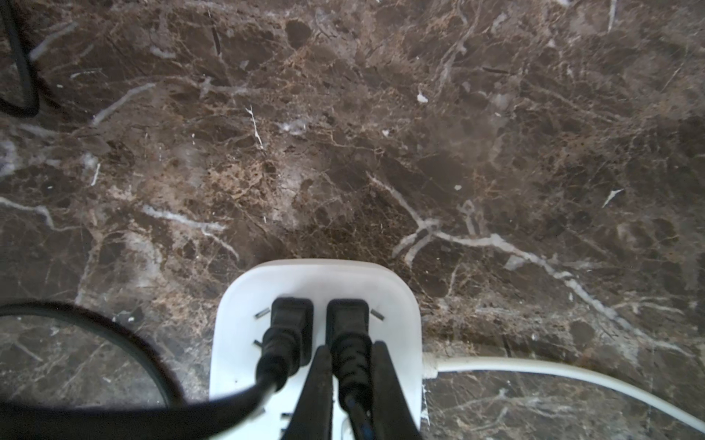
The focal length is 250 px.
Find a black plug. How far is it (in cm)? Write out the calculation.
Location: (287, 340)
Endpoints: (277, 390), (297, 298)
Size in pixels = sqrt((297 - 277)**2 + (390 - 298)**2) = 94 px
Physical size ~ 3.7 cm
Depth = focal length * physical size / size in pixels = 250 * 3.7 / 94 = 9.8 cm
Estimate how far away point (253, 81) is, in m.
0.149
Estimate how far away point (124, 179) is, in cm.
14.2
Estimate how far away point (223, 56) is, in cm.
14.9
